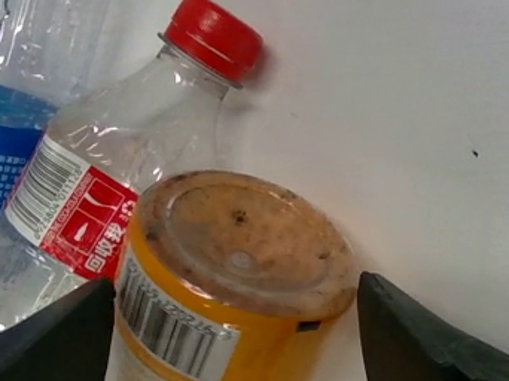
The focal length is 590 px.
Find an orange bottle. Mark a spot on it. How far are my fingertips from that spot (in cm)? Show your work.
Where the fingertips would meet: pixel (235, 291), depth ~ 14.9 cm
Orange bottle: pixel (238, 274), depth ~ 13.9 cm
Ahead = object depth - fingertip depth = 13.9 - 14.9 = -1.0 cm
Right of the fingertips ~ 0.1 cm
Down from the fingertips ~ -0.5 cm
Distance = sqrt(ahead**2 + right**2 + down**2) = sqrt((-1.0)**2 + 0.1**2 + (-0.5)**2) = 1.1 cm
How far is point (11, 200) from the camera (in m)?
0.19
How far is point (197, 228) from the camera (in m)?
0.15
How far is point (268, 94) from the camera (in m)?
0.21
